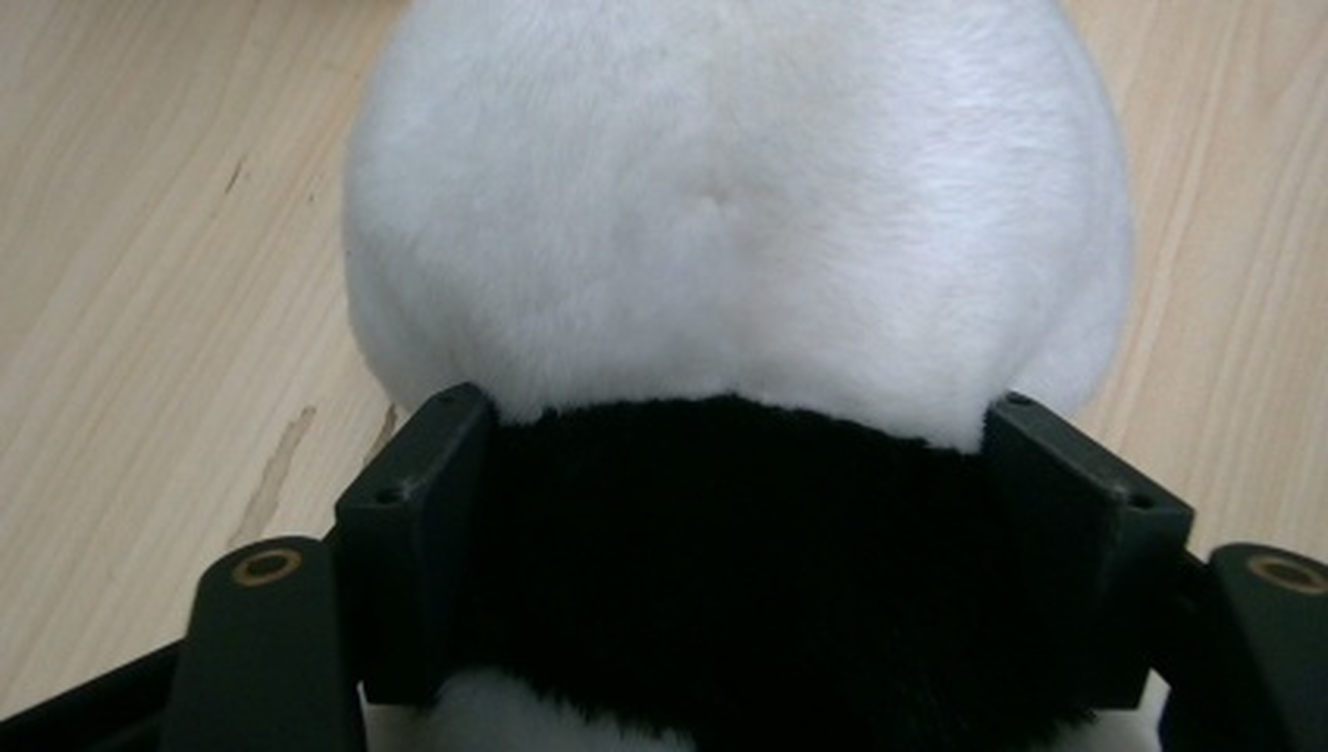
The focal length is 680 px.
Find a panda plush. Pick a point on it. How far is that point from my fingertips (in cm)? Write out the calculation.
Where the fingertips would meet: pixel (725, 415), depth: about 11.2 cm
Panda plush: pixel (740, 224), depth: about 8.1 cm
Forward = object depth - fingertip depth = 8.1 - 11.2 = -3.1 cm
Right of the fingertips: about -0.1 cm
Down from the fingertips: about -2.5 cm
Distance = sqrt(forward^2 + right^2 + down^2) = sqrt((-3.1)^2 + (-0.1)^2 + (-2.5)^2) = 4.0 cm
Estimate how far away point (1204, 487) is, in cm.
17.4
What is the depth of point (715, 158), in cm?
8.2
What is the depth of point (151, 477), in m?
0.19
